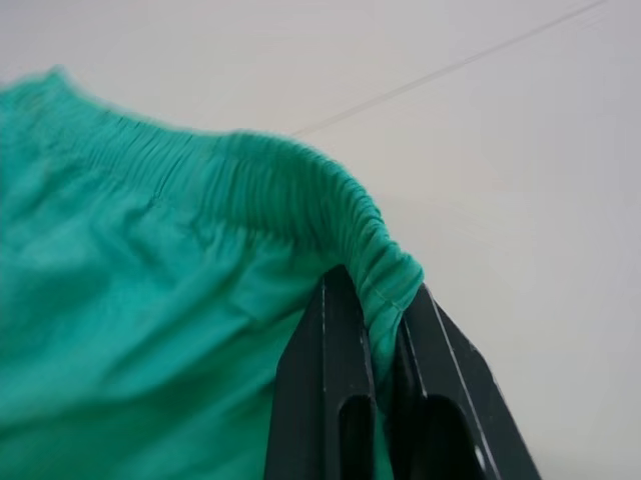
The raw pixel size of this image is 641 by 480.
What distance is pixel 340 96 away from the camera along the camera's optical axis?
19.8cm

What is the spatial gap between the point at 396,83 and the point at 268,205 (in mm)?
131

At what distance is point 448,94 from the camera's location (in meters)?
0.189

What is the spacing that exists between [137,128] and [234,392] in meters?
0.096

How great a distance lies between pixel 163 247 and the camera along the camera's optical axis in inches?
4.28

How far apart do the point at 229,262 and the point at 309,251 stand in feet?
0.072

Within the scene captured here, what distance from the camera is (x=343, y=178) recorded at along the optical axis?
0.083 metres

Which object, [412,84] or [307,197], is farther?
[412,84]

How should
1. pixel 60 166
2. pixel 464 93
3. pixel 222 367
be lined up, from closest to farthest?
pixel 222 367
pixel 60 166
pixel 464 93

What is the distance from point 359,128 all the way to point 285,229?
3.86 inches

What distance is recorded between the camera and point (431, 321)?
6.6cm

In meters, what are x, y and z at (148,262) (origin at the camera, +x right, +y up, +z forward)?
(-0.047, -0.006, 0.108)

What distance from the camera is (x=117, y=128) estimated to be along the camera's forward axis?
13.7 cm

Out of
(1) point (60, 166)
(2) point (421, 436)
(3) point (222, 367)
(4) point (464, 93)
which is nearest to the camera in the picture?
(2) point (421, 436)

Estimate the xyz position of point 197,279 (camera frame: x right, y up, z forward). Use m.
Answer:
(-0.032, -0.010, 0.101)

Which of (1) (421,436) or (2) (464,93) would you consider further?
(2) (464,93)

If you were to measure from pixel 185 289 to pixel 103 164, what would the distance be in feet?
0.204

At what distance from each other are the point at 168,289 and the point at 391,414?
6.5cm

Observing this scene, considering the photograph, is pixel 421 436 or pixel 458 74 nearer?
pixel 421 436

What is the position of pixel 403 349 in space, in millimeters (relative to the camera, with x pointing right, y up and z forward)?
(13, -18, 63)

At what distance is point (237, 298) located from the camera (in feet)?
0.319

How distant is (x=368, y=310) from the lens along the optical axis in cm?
6.8

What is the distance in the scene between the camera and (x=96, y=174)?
0.427ft
